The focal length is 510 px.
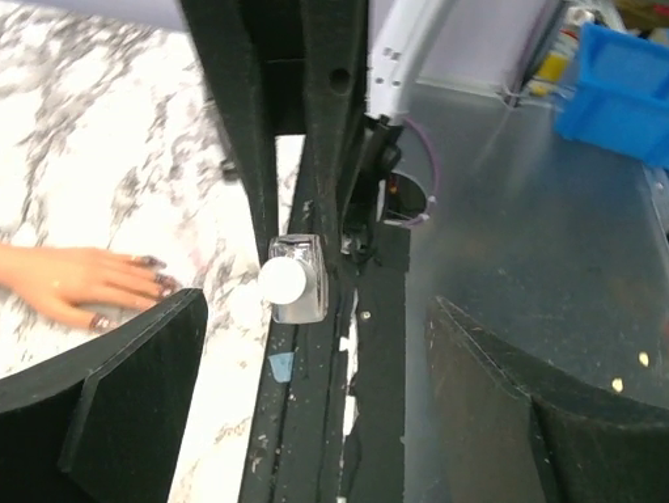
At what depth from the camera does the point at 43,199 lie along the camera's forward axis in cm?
61.0

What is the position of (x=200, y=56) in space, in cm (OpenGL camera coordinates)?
(-4.9, 7.1, -18.5)

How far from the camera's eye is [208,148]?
2.289 feet

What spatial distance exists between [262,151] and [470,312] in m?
0.470

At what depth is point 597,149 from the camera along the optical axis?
823 mm

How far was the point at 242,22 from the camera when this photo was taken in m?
0.179

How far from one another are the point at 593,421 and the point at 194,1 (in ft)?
0.560

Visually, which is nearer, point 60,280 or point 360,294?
point 60,280

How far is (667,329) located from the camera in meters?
0.648

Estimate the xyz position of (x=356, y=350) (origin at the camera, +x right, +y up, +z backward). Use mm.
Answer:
(24, -108, -565)

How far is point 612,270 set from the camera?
0.689 metres

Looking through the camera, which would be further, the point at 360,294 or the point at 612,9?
the point at 612,9

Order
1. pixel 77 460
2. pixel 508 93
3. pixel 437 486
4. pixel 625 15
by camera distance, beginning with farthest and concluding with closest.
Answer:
pixel 625 15, pixel 508 93, pixel 437 486, pixel 77 460

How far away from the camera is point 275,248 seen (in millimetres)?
205

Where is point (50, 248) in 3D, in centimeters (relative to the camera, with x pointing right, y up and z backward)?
(-30.4, 0.4, -54.3)

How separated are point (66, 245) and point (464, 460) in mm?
586

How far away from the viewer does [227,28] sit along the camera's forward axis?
0.178 meters

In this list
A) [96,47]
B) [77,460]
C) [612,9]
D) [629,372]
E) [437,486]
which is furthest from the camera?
[612,9]

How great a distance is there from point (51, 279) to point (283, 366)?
9.98 inches

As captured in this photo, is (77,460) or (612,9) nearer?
(77,460)

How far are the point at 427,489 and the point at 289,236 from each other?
38.6 cm

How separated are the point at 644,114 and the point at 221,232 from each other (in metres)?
0.630

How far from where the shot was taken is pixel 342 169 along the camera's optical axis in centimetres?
21.0
